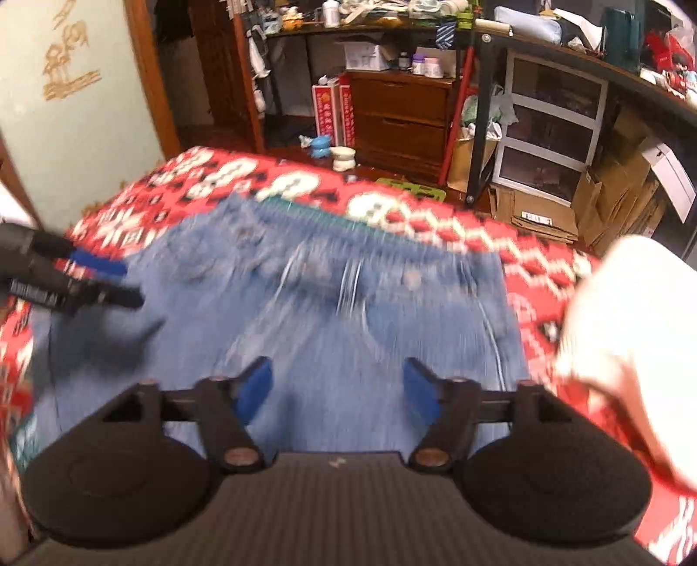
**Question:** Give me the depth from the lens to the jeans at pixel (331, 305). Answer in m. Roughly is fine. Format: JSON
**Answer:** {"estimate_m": 0.25}

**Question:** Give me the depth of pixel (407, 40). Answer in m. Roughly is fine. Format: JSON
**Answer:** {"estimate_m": 1.16}

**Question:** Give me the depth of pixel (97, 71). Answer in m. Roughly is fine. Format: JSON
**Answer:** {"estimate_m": 0.82}

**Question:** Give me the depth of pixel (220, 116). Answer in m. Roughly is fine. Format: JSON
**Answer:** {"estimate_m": 2.19}

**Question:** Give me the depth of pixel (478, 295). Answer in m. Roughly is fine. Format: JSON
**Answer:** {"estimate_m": 0.25}

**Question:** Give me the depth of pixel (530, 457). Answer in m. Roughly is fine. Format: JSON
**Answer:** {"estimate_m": 0.05}

